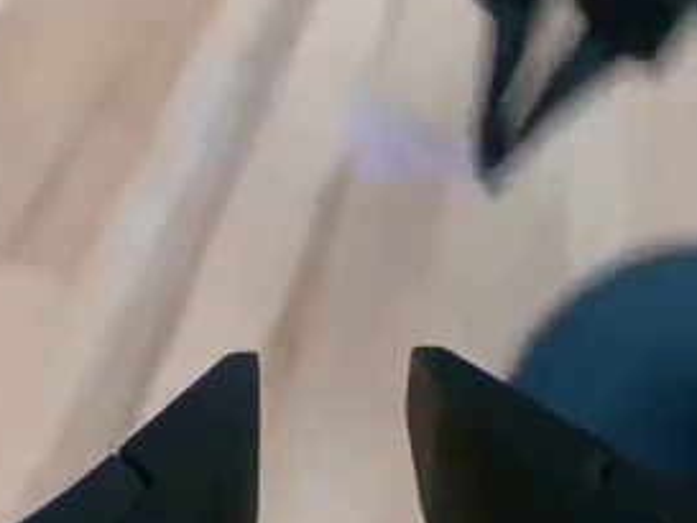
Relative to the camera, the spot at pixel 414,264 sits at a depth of 37.9cm.
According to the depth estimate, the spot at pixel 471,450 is 8.5cm from the camera.
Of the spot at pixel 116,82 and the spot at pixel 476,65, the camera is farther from the spot at pixel 476,65.
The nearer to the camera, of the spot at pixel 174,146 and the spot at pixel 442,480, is the spot at pixel 442,480.
